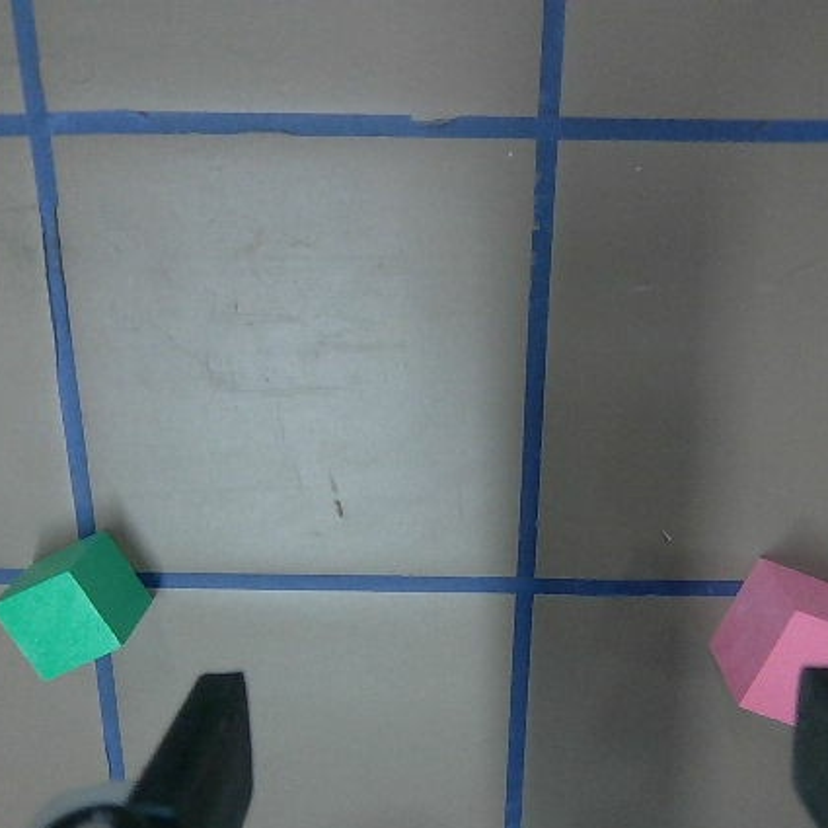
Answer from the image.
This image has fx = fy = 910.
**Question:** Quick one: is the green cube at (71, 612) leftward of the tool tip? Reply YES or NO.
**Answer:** YES

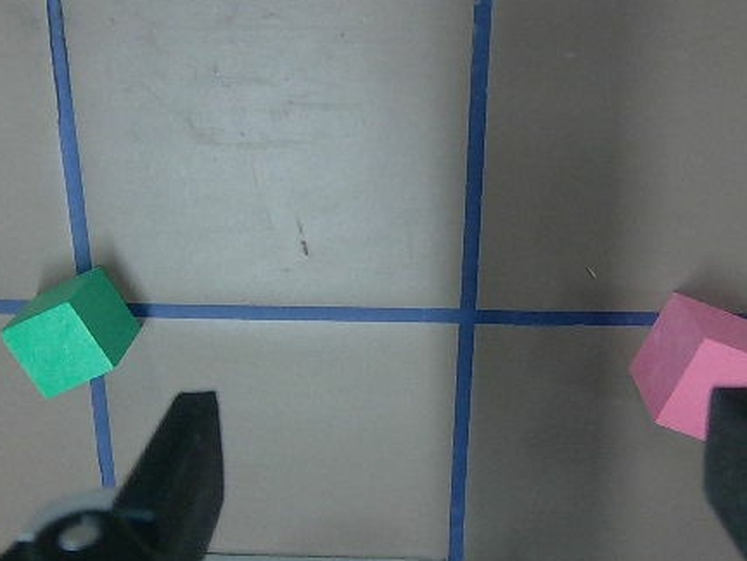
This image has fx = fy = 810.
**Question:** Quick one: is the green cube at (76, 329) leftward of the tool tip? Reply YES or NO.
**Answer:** YES

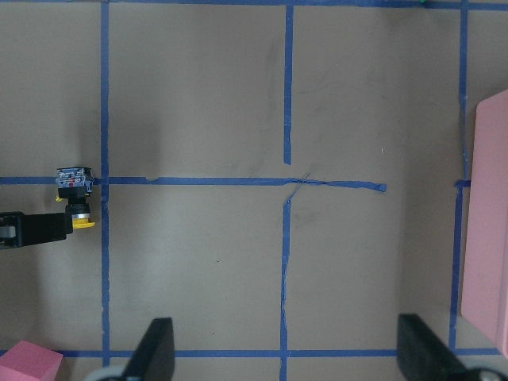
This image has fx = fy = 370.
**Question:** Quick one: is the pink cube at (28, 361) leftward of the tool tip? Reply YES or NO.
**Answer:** YES

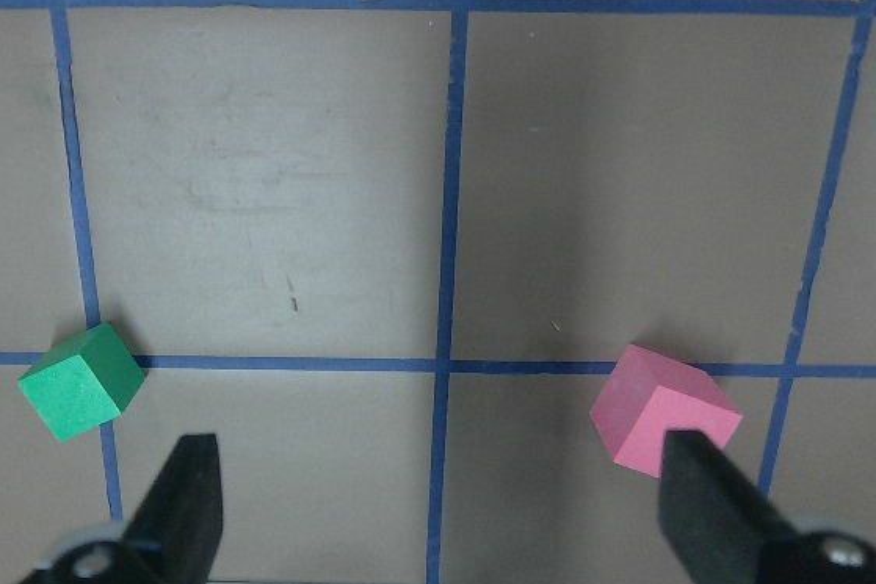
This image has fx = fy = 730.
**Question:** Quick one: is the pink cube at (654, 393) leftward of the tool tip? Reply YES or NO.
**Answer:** NO

